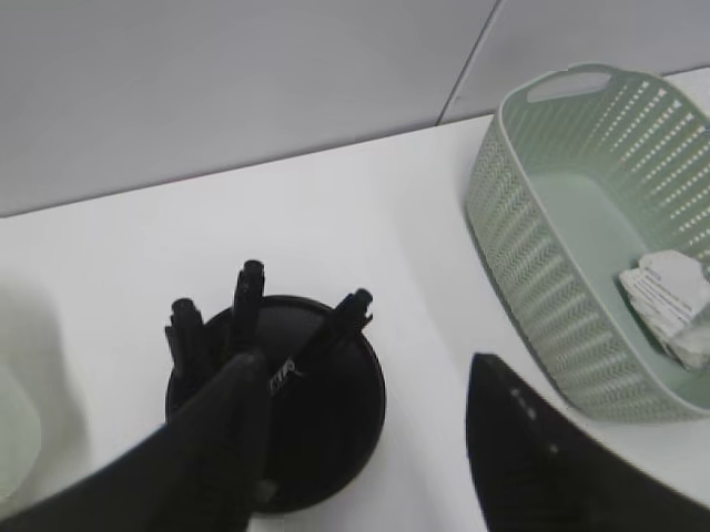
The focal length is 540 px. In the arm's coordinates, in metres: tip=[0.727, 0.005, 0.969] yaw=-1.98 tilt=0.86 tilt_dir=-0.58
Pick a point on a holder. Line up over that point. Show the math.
Holder: pixel (327, 416)
Spot straight below the gripper: (290, 477)
Error right in the image ≈ 0.008 m
Error up in the image ≈ 0.019 m
Image right, in the arm's axes = (cos(yaw), sin(yaw)) = (cos(-1.98), sin(-1.98)) = (-0.398, -0.917)
Image up, in the arm's axes = (-sin(yaw), cos(yaw)) = (0.917, -0.398)
Move = error right · image right + error up · image up = 0.008 · (-0.398, -0.917) + 0.019 · (0.917, -0.398) = (0.014, -0.015) m
Goal = tip + move = (0.727, 0.005) + (0.014, -0.015) = (0.741, -0.010) m
Distance to move = √(0.014² + (-0.015)²) = 0.021 m
Lined up already (within 0.02 m)? 0.021 ≥ 0.02, so no
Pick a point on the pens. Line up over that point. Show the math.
Pens: pixel (245, 289)
Spot straight below the gripper: (290, 477)
Error right in the image ≈ -0.030 m
Error up in the image ≈ 0.057 m
Image right, in the arm's axes = (cos(yaw), sin(yaw)) = (cos(-1.98), sin(-1.98)) = (-0.398, -0.917)
Image up, in the arm's axes = (-sin(yaw), cos(yaw)) = (0.917, -0.398)
Move = error right · image right + error up · image up = -0.030 · (-0.398, -0.917) + 0.057 · (0.917, -0.398) = (0.064, 0.005) m
Goal = tip + move = (0.727, 0.005) + (0.064, 0.005) = (0.791, 0.010) m
Distance to move = √(0.064² + 0.005²) = 0.064 m
Lined up already (within 0.02 m)? 0.064 ≥ 0.02, so no
